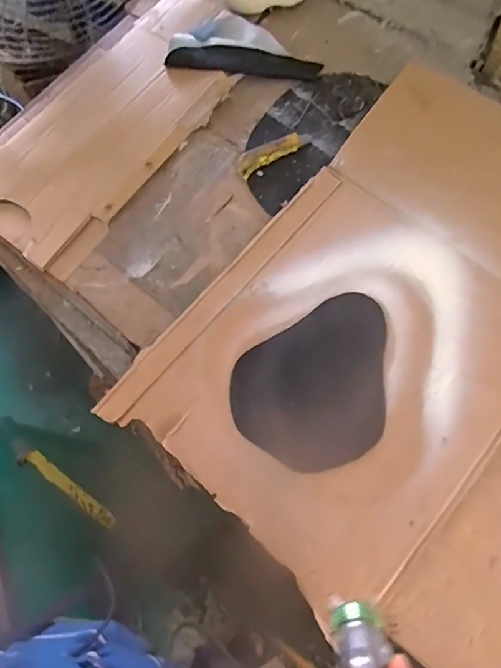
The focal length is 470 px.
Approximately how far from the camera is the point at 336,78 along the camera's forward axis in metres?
0.888

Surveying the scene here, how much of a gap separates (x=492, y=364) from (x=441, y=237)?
217mm

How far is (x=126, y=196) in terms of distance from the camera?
0.813 metres

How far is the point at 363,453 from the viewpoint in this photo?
2.144 feet

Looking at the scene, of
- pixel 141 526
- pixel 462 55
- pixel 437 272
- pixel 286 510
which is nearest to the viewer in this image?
pixel 286 510

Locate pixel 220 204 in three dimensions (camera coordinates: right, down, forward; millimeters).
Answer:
(-52, -224, 801)

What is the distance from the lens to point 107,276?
0.779 m

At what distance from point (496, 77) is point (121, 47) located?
28.66 inches

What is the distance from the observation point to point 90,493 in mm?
1457

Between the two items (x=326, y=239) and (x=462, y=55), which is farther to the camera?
(x=462, y=55)

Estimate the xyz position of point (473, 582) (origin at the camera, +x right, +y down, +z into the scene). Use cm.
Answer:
(28.6, 31.9, 59.7)

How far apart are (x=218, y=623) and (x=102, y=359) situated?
94.2cm

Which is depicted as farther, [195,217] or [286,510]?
[195,217]

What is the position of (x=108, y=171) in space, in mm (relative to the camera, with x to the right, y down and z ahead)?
(-250, -287, 821)

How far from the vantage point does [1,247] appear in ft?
2.831

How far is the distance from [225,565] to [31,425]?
0.746m

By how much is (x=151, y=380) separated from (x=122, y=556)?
917mm

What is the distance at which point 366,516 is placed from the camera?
61.9 cm

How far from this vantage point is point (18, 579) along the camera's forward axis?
135.9cm

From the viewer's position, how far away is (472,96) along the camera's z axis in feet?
2.562

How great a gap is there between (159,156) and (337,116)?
332 mm

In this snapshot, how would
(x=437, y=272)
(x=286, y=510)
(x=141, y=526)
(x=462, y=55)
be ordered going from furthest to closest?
(x=141, y=526) > (x=462, y=55) > (x=437, y=272) > (x=286, y=510)
